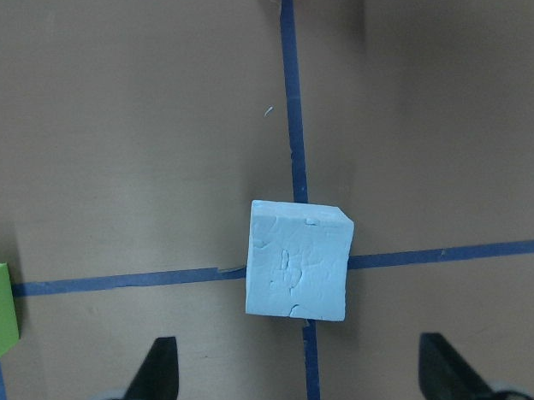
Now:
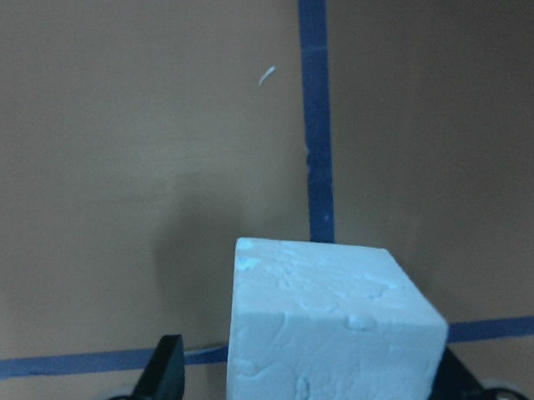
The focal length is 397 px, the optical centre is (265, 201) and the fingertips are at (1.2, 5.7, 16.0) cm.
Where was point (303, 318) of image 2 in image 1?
[285, 218]
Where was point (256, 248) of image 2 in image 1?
[263, 202]
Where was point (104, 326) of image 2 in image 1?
[177, 254]
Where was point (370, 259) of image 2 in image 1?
[326, 208]
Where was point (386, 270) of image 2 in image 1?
[332, 211]
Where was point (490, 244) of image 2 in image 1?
[399, 205]
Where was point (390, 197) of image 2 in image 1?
[338, 177]
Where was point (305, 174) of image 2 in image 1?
[290, 164]
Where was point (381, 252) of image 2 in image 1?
[333, 207]
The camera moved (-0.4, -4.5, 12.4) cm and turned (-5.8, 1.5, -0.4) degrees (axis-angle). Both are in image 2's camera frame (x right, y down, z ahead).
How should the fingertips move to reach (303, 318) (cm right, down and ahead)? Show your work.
In image 1: (285, 218)
Lens distortion: small
Without the rotation = (285, 218) rotated by (5.8, -1.5, 0.4) degrees = (275, 178)
Disparity in y = 178 - 318 = -140 px
Pixels from centre = 178 - 201 = -23 px
Depth = (focal length * move down - pixels from centre * move ahead) / disparity = (397 * (-4.5) - (-23) * 12.4) / (-140) = (-1786.5 - (-285.2)) / (-140) = -1501.3 / (-140) = 10.7 cm
Right of the camera = (x - centre x) * depth / focal length = (303 - 265) * 10.7 / 397 = 1.0 cm
Down from the camera = (y - centre y) * depth / focal length = (318 - 201) * 10.7 / 397 = 3.2 cm
Offset = (right, down, depth) - fingertips = (1.0, 3.2, 10.7) - (1.2, 5.7, 16.0) = (-0.2, -2.5, -5.3) cm
Is that point where the fingertips would close? no
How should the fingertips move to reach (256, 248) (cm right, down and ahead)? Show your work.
In image 1: (263, 202)
Lens distortion: small
Without the rotation = (263, 202) rotated by (5.8, -1.5, 0.4) degrees = (253, 162)
Disparity in y = 162 - 248 = -86 px
Pixels from centre = 162 - 201 = -39 px
Depth = (focal length * move down - pixels from centre * move ahead) / disparity = (397 * (-4.5) - (-39) * 12.4) / (-86) = (-1786.5 - (-483.6)) / (-86) = -1302.9 / (-86) = 15.2 cm
Right of the camera = (x - centre x) * depth / focal length = (256 - 265) * 15.2 / 397 = -0.3 cm
Down from the camera = (y - centre y) * depth / focal length = (248 - 201) * 15.2 / 397 = 1.8 cm
Offset = (right, down, depth) - fingertips = (-0.3, 1.8, 15.2) - (1.2, 5.7, 16.0) = (-1.5, -3.9, -0.8) cm
Is that point where the fingertips would close? no
